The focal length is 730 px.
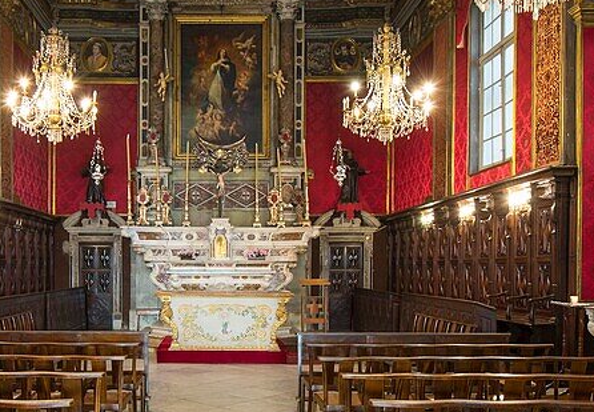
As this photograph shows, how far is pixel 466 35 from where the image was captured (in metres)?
12.8

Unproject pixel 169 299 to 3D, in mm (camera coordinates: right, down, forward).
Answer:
(-2373, 1717, 13290)

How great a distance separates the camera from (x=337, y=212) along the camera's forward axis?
17.3 meters

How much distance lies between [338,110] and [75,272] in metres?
7.48

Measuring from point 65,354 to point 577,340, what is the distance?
18.6 ft

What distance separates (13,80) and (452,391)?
1172 cm

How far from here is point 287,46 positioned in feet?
56.9

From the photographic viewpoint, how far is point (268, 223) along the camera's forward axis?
1636 centimetres

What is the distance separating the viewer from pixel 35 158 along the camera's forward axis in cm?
1615

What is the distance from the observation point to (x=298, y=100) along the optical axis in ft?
56.9

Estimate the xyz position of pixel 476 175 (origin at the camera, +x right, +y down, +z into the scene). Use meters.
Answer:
(2.91, -0.51, 12.53)

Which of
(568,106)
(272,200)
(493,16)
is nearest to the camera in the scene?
(568,106)

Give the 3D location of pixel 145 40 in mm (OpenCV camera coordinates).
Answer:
(-3650, -3947, 17142)

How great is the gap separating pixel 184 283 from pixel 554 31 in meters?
7.53

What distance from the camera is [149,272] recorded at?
1547 cm

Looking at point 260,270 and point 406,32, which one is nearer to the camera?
point 260,270

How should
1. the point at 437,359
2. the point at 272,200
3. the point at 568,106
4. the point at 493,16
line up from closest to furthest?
the point at 437,359 < the point at 568,106 < the point at 493,16 < the point at 272,200

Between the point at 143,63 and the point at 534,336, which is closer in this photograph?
the point at 534,336

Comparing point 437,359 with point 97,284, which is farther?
point 97,284

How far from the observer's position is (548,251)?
30.5ft

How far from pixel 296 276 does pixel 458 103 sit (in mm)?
4968

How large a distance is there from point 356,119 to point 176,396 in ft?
17.9

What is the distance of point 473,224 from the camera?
12.0 meters
